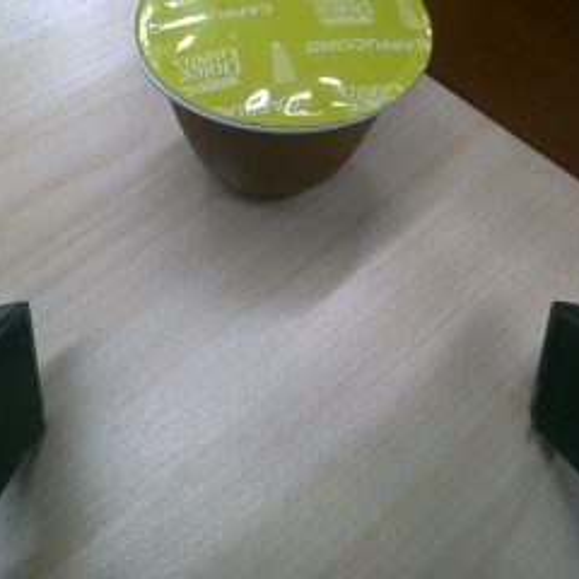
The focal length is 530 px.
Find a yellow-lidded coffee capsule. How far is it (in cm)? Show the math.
Pixel: (300, 66)
Opposite edges: (143, 66), (425, 66)
Apparent size = 425 − 143 = 282 px
Real size ≈ 4.9 cm
Distance from the camera = focal length × real size ÷ apparent size = 530 × 4.9 ÷ 282 = 9.2 cm
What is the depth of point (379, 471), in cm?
9.7
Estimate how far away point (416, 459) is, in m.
0.098
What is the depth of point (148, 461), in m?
0.098
